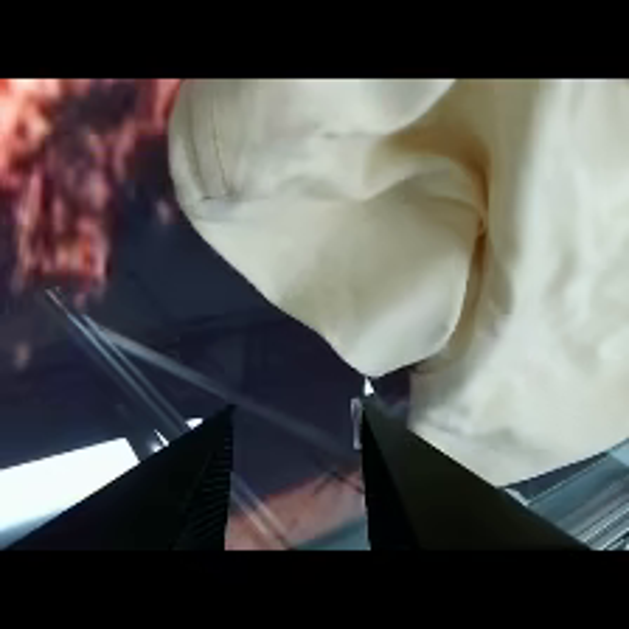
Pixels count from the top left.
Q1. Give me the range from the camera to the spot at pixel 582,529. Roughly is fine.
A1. 568 millimetres

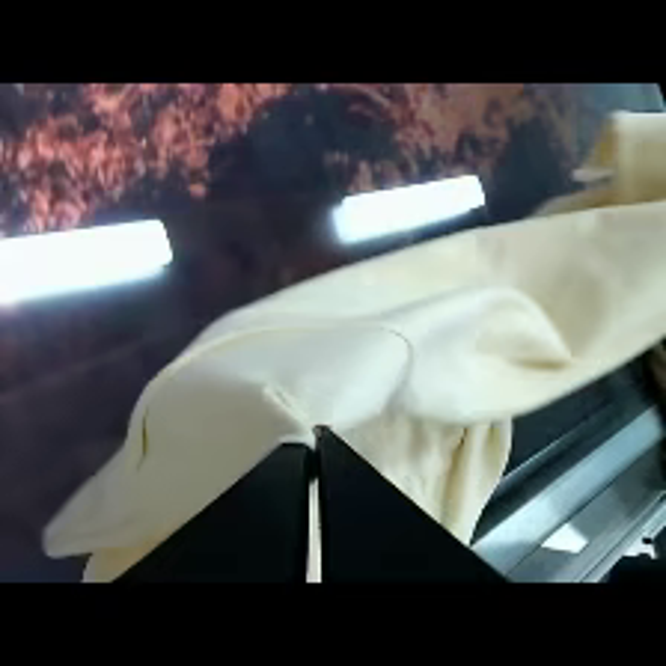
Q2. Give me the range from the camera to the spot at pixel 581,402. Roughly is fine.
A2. 751 millimetres

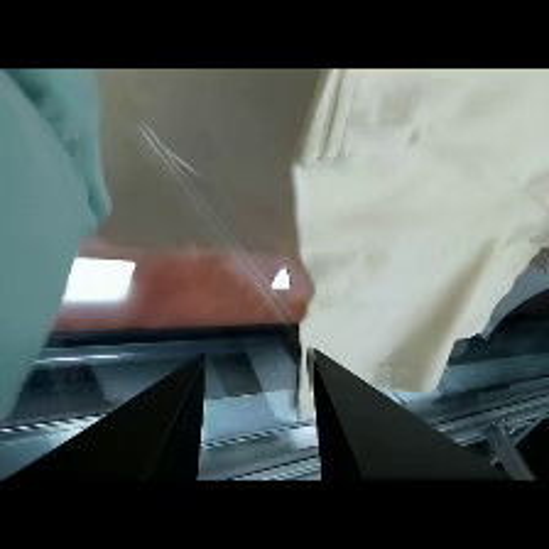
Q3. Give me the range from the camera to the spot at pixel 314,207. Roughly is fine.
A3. 231 millimetres

